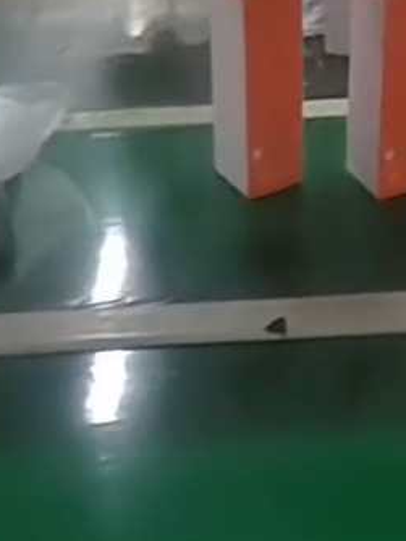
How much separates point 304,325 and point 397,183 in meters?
0.19

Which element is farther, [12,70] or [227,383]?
[12,70]

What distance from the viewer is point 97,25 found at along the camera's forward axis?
1248 mm

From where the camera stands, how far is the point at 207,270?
3.576ft

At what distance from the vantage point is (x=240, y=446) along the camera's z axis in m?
0.98

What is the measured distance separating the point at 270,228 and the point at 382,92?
0.614ft

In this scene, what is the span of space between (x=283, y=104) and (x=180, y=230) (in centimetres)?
28.8

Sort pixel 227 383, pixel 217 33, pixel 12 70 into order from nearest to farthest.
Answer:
1. pixel 217 33
2. pixel 227 383
3. pixel 12 70

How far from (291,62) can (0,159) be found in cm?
27.3

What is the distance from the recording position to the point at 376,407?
41.05 inches

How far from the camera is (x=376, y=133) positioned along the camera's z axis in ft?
2.71

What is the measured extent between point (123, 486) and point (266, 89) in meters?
0.37

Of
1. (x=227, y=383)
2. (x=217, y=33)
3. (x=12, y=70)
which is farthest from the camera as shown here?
(x=12, y=70)

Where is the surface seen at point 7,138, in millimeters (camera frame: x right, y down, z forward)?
(-172, -116, 901)

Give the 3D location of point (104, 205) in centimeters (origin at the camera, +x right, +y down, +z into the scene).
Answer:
(-9.8, -6.4, 100.7)

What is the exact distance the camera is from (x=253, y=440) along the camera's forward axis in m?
0.98

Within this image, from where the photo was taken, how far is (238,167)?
0.87 meters

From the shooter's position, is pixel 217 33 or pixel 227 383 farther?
pixel 227 383

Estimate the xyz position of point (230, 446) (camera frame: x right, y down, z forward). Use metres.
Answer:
(0.027, 0.175, 0.971)

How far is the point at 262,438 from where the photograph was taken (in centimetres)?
98.9

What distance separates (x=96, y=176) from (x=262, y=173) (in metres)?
0.22

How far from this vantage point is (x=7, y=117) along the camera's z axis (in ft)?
2.94
